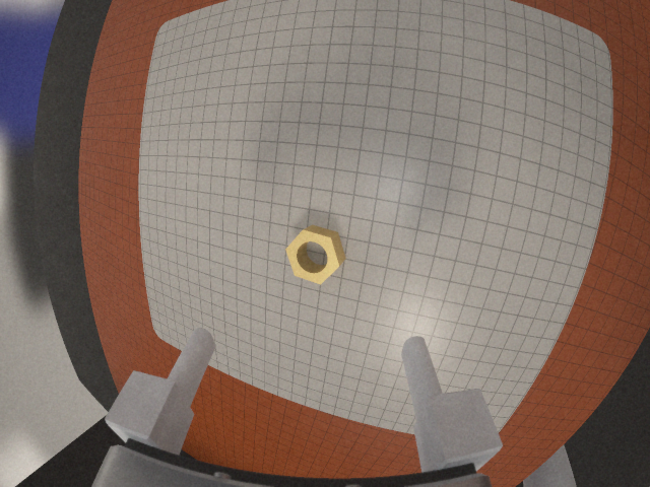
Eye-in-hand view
Operator: What distance separates the nut at column 304, row 260 from the camera?
A. 7.4 inches
B. 12.8 inches
Robot: A. 7.4 inches
Operator: Which is nearer to the camera, would you say: point column 479, row 185 or point column 75, row 204?
A. point column 479, row 185
B. point column 75, row 204
Robot: A. point column 479, row 185
Operator: Point column 268, row 182 is how far from the camera?
A. 13.4 inches
B. 23.8 inches
C. 7.5 inches
Robot: C. 7.5 inches
Operator: i need the depth for point column 435, row 246
A. 6.5 inches
B. 3.9 inches
Robot: A. 6.5 inches
Operator: From this vantage point, how far off is point column 338, row 60?
A. 11.3 inches
B. 21.2 inches
C. 6.1 inches
Robot: C. 6.1 inches
Operator: how far away is the nut at column 304, row 260 from point column 479, row 185
A. 4.8 inches
B. 2.9 inches
C. 8.0 inches
D. 1.8 inches
Robot: A. 4.8 inches
Operator: Taking depth into account, what's the distance between point column 338, row 60 and point column 275, row 342?
A. 5.5 inches
B. 8.7 inches
C. 3.5 inches
Robot: B. 8.7 inches
